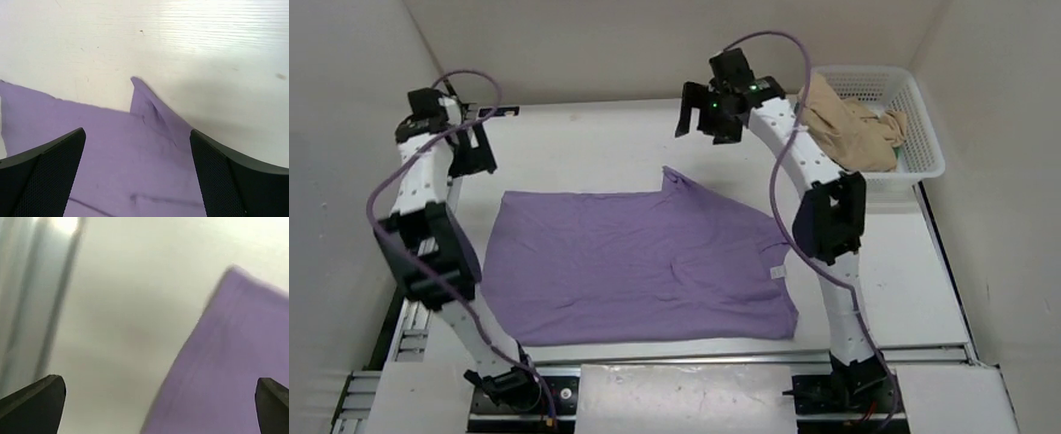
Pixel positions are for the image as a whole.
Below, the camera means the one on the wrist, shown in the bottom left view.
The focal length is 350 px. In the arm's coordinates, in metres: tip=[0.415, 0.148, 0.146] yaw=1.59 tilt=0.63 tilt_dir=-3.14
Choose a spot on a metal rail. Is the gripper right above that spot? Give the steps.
Metal rail: pixel (36, 237)
Going straight down, the gripper lands at: (163, 325)
Error right in the image ≈ -0.098 m
Error up in the image ≈ 0.068 m
Image right, in the arm's axes = (cos(yaw), sin(yaw)) = (cos(1.59), sin(1.59)) = (-0.019, 1.000)
Image up, in the arm's axes = (-sin(yaw), cos(yaw)) = (-1.000, -0.019)
Move = error right × image right + error up × image up = -0.098 × (-0.019, 1.000) + 0.068 × (-1.000, -0.019) = (-0.066, -0.099) m
Target = tip + move = (0.415, 0.148) + (-0.066, -0.099) = (0.349, 0.049) m
Distance to move = √((-0.066)² + (-0.099)²) = 0.119 m
Lined up (within 0.02 m)? 0.119 ≥ 0.02, so no
